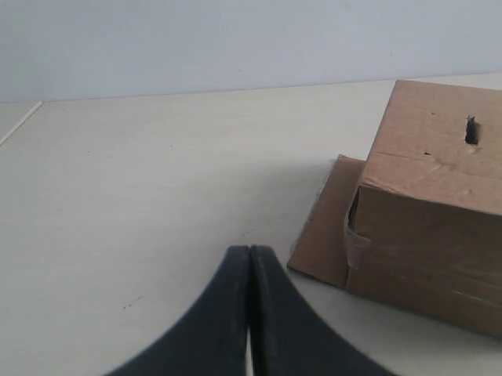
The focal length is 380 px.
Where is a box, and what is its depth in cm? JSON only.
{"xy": [427, 212], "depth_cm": 25.2}
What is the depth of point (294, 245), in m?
0.37
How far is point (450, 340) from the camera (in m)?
0.28
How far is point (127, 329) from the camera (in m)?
0.31
